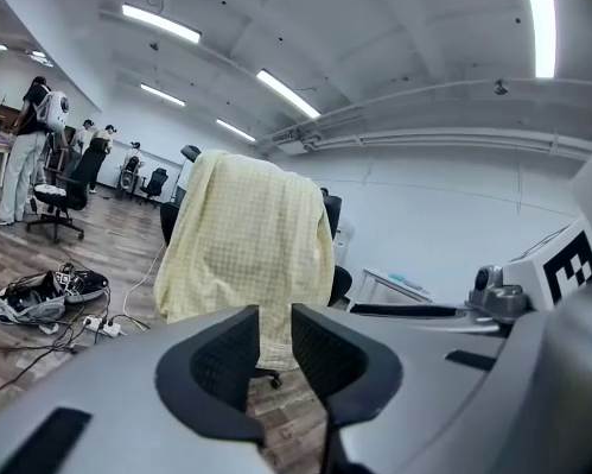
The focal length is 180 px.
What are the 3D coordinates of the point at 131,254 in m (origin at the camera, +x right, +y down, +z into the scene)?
(-1.808, 0.245, 1.507)

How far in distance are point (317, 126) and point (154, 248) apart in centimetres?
392.4

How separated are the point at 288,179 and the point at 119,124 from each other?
5.936m

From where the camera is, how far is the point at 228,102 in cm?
366.8

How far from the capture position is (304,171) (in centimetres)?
444.3

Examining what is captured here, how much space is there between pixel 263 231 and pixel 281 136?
4.722 metres

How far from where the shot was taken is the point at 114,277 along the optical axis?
41.62 inches

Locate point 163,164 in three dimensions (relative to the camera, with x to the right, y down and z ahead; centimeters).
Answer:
(-383.4, -206.4, 407.6)

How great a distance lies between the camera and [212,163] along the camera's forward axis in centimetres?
18.2

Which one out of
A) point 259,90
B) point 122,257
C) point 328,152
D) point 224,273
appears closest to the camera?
point 224,273

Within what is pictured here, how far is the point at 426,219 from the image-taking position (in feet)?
7.562

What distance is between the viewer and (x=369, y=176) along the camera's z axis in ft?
10.172

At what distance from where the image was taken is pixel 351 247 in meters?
3.096

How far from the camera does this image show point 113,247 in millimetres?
1404

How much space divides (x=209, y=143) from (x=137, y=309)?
5.256 m

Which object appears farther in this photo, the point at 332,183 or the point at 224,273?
the point at 332,183

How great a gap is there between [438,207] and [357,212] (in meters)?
1.317

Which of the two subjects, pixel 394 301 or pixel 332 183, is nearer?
pixel 394 301

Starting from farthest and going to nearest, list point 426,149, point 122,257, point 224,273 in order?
point 426,149
point 122,257
point 224,273

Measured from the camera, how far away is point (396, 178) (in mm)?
2720

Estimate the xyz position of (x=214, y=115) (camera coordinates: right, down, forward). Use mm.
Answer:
(-2389, -3622, 4276)

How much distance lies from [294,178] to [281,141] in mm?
4637

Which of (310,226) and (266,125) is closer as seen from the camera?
(310,226)
